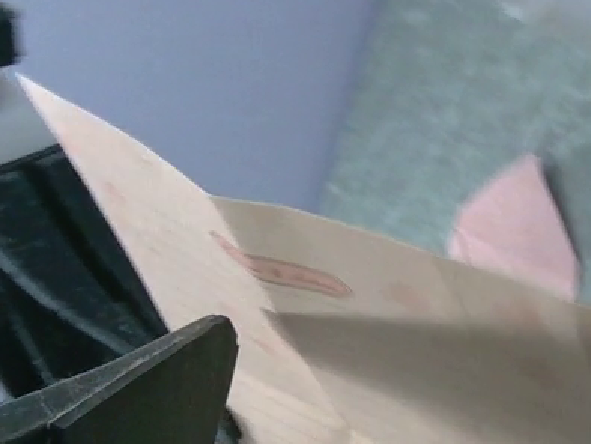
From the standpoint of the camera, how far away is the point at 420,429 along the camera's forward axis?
16.1cm

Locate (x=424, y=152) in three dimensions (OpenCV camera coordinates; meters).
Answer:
(0.134, -0.072, 0.671)

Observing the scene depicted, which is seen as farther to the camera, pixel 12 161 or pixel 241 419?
pixel 12 161

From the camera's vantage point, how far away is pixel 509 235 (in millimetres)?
519

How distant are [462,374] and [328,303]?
3.3 centimetres

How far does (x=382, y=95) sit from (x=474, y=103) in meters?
0.19

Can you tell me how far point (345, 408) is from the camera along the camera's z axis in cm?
17.8

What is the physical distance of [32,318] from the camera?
0.839 ft

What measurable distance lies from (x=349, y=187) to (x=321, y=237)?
68.3cm

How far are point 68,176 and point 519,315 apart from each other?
0.19 m

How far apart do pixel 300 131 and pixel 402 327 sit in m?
0.75

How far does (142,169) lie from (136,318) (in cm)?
9.9

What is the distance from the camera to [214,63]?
0.82m

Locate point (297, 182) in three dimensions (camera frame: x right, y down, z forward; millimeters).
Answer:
(6, -51, 886)

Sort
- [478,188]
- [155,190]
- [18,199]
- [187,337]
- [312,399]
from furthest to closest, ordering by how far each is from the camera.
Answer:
1. [478,188]
2. [18,199]
3. [312,399]
4. [155,190]
5. [187,337]

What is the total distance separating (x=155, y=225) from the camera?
0.17 metres

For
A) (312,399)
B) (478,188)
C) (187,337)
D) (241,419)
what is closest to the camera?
(187,337)

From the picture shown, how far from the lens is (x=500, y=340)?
12.0cm

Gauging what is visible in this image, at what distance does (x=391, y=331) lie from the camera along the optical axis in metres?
0.14

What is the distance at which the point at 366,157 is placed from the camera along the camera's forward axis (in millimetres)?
788

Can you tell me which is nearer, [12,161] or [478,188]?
[12,161]

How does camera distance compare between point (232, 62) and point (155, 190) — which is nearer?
point (155, 190)

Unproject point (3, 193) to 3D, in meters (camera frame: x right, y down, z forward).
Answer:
(-0.096, -0.009, 0.246)
